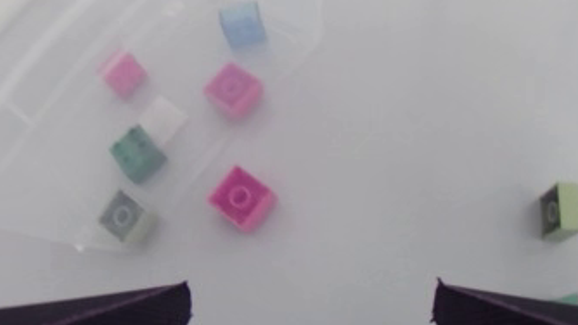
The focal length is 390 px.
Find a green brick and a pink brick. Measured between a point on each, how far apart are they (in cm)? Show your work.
Green brick: at (137, 152), depth ≈ 26.7 cm
Pink brick: at (241, 197), depth ≈ 25.1 cm
Difference across the image ≈ 8.8 cm
Depth difference = 26.7 - 25.1 = 1.6 cm
Total distance = √(difference across the image² + depth difference²) = √(8.8² + 1.6²) = 8.9 cm
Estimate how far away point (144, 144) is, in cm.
26.8
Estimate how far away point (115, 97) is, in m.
0.31
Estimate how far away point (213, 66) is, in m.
0.31
